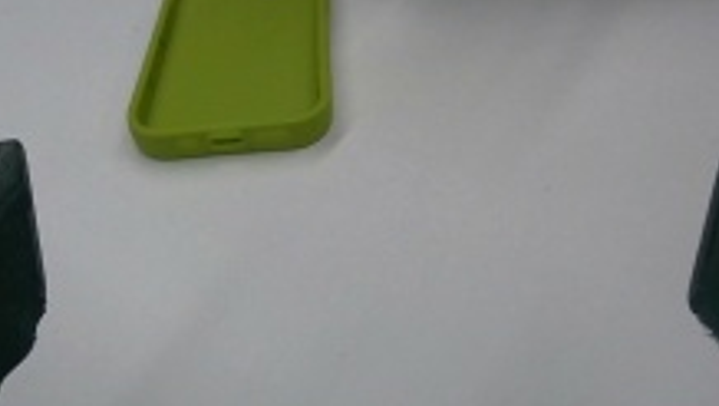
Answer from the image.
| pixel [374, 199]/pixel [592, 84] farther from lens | pixel [592, 84] |
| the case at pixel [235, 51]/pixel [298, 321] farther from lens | case at pixel [235, 51] |
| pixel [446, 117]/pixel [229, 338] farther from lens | pixel [446, 117] |
